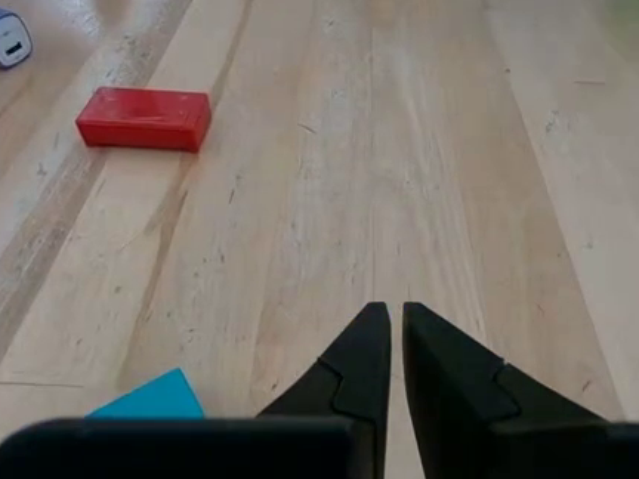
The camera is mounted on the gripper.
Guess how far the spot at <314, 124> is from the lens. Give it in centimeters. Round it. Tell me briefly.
It's about 28 centimetres away.
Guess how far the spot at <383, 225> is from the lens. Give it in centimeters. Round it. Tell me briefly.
It's about 23 centimetres away.
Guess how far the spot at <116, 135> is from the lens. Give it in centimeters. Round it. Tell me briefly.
It's about 26 centimetres away.
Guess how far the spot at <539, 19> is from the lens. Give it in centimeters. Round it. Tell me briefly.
It's about 38 centimetres away.
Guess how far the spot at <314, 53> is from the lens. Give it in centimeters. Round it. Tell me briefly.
It's about 33 centimetres away.
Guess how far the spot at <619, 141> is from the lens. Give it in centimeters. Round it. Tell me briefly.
It's about 28 centimetres away.
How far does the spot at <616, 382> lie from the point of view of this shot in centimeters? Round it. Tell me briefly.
The camera is 18 centimetres from the spot at <616, 382>.
